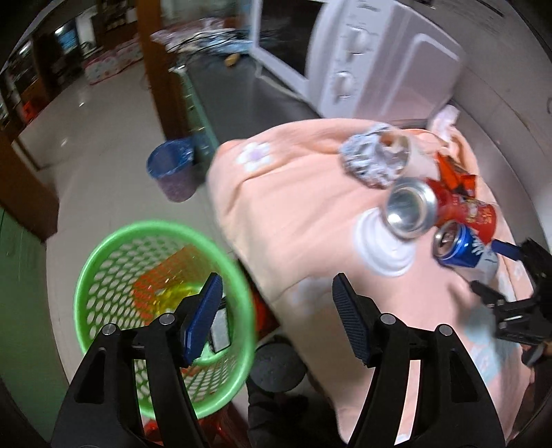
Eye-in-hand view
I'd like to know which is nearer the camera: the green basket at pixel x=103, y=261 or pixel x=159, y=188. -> green basket at pixel x=103, y=261
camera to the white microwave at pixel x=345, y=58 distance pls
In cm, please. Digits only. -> 21.5
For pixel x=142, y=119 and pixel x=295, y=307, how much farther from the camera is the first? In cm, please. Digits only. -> 119.1
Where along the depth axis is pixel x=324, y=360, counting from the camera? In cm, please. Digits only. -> 18.2
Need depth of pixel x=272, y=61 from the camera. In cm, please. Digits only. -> 38.6
